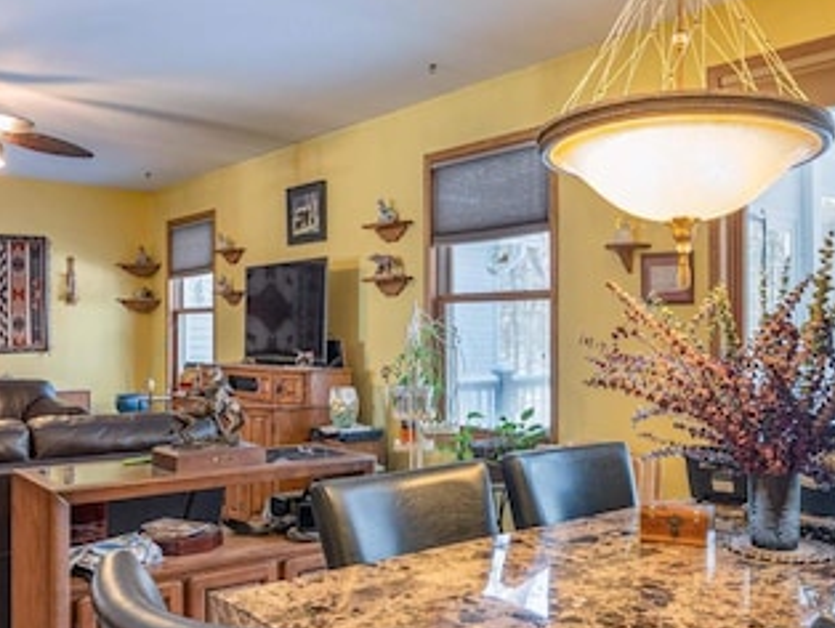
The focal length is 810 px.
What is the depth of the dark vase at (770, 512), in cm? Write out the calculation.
Opposite edges: (773, 474), (773, 551)
True size ≈ 16.9 cm
Apparent size = 551 − 474 = 77 px
Distance from the camera = focal length × true size ÷ apparent size = 810 × 16.9 ÷ 77 = 177.8 cm
